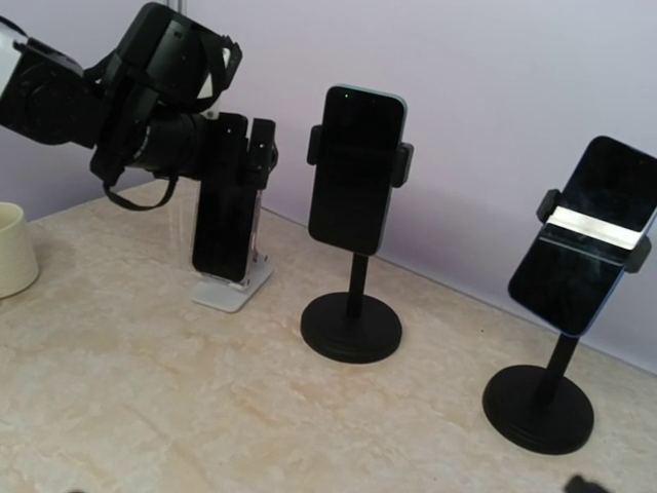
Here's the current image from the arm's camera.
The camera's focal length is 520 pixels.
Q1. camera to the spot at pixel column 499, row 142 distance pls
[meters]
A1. 0.605 meters

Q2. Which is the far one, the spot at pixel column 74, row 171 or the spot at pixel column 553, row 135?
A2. the spot at pixel column 74, row 171

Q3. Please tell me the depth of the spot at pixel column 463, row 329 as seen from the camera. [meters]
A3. 0.601 meters

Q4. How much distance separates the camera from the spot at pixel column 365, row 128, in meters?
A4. 0.430 meters

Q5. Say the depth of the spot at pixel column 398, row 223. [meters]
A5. 0.730 meters

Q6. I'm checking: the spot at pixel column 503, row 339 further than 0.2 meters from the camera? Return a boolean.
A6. true

